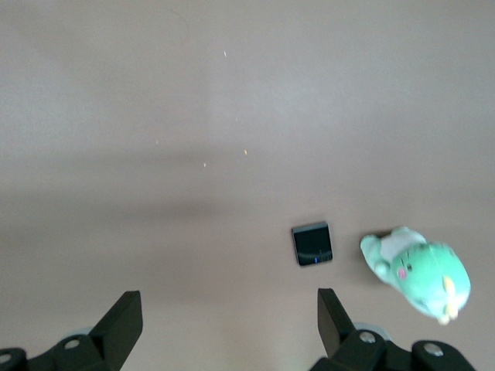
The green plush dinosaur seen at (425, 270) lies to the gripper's right.
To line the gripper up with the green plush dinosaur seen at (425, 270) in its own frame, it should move 10.9 in right and 3.8 in down.
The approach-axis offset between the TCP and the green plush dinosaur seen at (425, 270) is 10.6 in.
